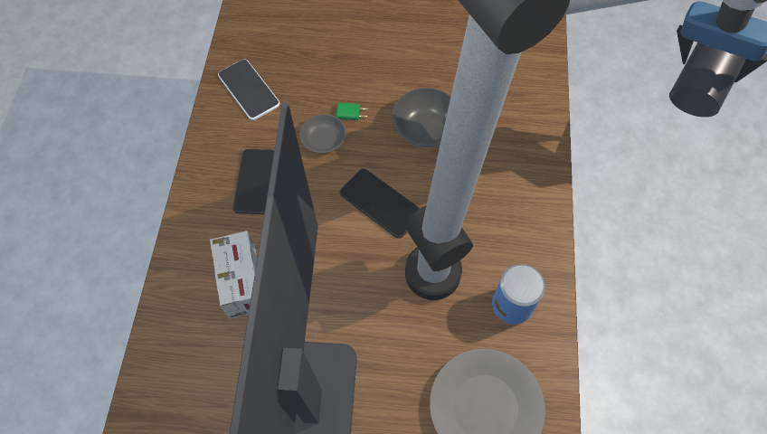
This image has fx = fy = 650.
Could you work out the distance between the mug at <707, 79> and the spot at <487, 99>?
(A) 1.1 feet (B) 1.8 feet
(B) 1.8 feet
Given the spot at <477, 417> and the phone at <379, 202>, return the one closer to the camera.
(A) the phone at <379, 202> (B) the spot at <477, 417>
(B) the spot at <477, 417>
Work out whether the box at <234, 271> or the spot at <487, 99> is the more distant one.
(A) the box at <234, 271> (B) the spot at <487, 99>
(A) the box at <234, 271>
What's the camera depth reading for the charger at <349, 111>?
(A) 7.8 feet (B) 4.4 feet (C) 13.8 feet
(B) 4.4 feet
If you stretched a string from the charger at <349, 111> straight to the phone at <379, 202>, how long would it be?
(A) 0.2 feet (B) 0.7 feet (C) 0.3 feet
(B) 0.7 feet
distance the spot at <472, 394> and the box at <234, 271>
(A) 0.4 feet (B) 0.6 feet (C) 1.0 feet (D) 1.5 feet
(D) 1.5 feet
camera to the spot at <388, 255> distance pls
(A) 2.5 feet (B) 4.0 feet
(B) 4.0 feet
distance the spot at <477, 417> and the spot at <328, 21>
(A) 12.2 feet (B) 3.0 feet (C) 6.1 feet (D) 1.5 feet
(B) 3.0 feet
